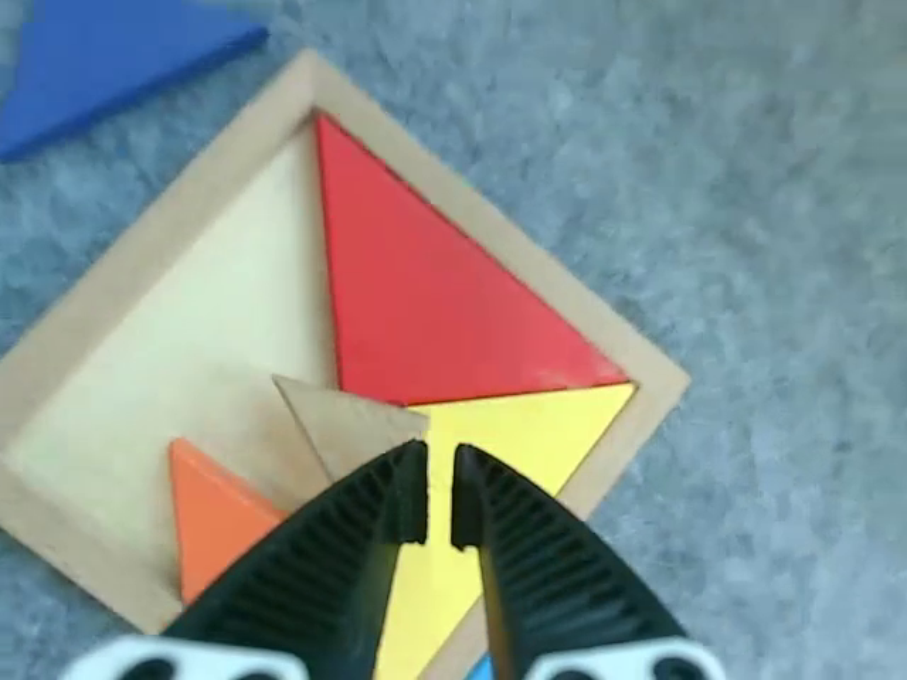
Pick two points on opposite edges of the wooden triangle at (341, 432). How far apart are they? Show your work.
Actual span: about 1.9 cm
Endpoints: (329, 475), (352, 395)
Apparent span = sqrt((352 - 329)^2 + (475 - 395)^2) = 83 px
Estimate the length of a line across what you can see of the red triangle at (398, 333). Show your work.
Actual span: about 4.4 cm
Endpoints: (351, 390), (476, 243)
Apparent span = sqrt((476 - 351)^2 + (390 - 243)^2) = 193 px
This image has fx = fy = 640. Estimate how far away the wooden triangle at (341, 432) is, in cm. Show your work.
Distance from the camera = focal length * actual span / apparent span = 640 * 1.9 / 83 = 14.7 cm
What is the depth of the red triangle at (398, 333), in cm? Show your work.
Distance from the camera = focal length * actual span / apparent span = 640 * 4.4 / 193 = 14.6 cm
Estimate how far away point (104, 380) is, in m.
0.141
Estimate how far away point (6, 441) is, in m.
0.136
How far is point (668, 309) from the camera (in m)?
0.167
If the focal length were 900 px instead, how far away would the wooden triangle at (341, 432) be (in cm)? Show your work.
Distance from the camera = focal length * actual span / apparent span = 900 * 1.9 / 83 = 20.6 cm
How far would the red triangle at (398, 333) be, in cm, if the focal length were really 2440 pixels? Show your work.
Distance from the camera = focal length * actual span / apparent span = 2440 * 4.4 / 193 = 55.6 cm
